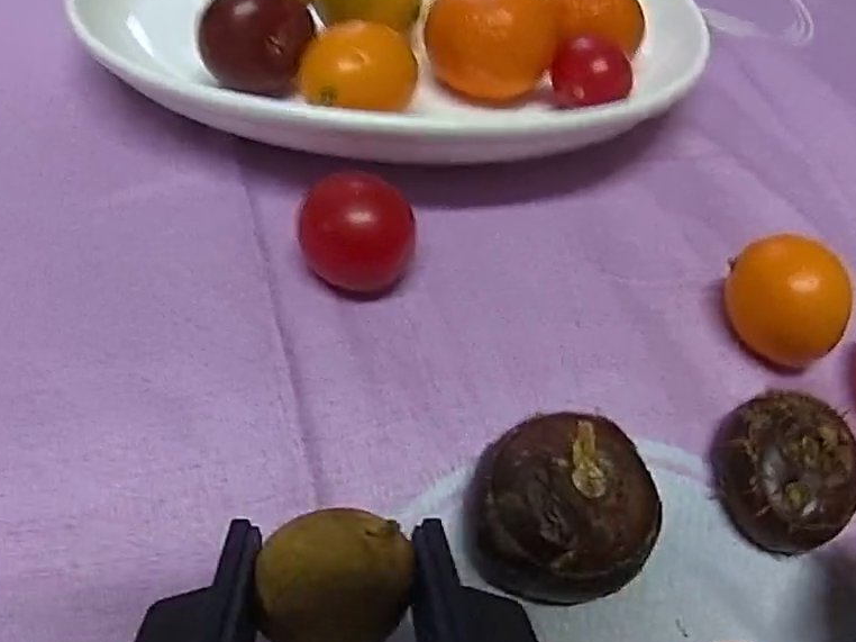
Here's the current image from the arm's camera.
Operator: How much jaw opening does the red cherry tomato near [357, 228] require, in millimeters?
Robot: Measured across, the red cherry tomato near [357, 228] comes to 29 mm.
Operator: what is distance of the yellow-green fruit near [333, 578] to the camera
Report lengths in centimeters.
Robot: The yellow-green fruit near [333, 578] lies at roughly 10.3 cm from the camera.
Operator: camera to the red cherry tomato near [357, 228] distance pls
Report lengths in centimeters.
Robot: In camera coordinates, the red cherry tomato near [357, 228] has a depth of 16.4 cm.
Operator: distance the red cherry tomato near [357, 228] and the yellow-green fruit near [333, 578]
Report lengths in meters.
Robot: The distance from the red cherry tomato near [357, 228] to the yellow-green fruit near [333, 578] is 0.091 m.
